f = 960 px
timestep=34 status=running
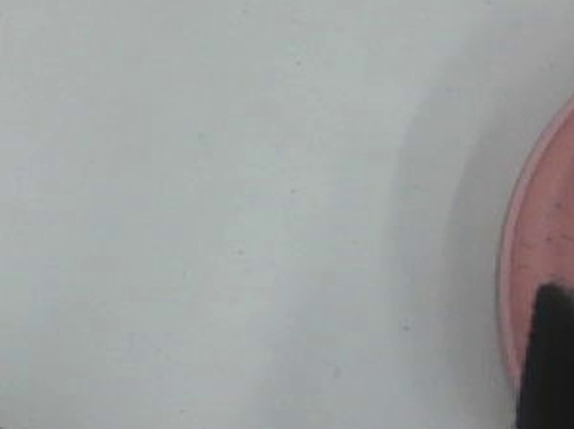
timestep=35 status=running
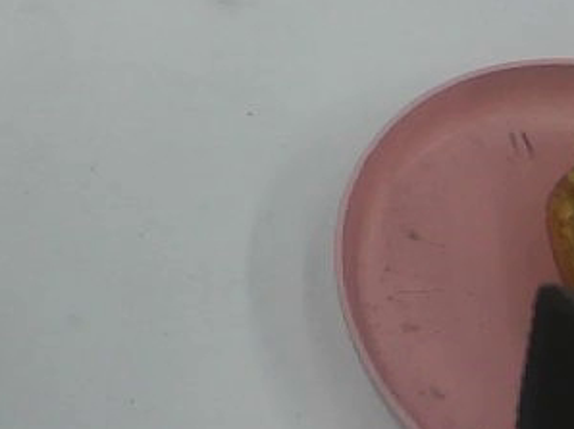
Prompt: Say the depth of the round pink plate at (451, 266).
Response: 41.0 cm

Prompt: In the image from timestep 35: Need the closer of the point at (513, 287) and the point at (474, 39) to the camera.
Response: the point at (513, 287)

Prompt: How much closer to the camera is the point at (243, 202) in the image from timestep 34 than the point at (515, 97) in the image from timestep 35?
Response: 9.9 cm

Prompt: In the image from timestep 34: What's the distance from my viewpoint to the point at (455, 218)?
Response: 35.2 cm

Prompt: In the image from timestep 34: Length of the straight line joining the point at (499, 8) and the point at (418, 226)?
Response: 9.0 cm

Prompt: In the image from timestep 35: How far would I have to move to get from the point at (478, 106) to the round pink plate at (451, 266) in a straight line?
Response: 7.9 cm

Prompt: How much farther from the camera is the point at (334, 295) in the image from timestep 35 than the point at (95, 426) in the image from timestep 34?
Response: 7.9 cm

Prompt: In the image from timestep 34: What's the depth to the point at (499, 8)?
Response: 36.3 cm

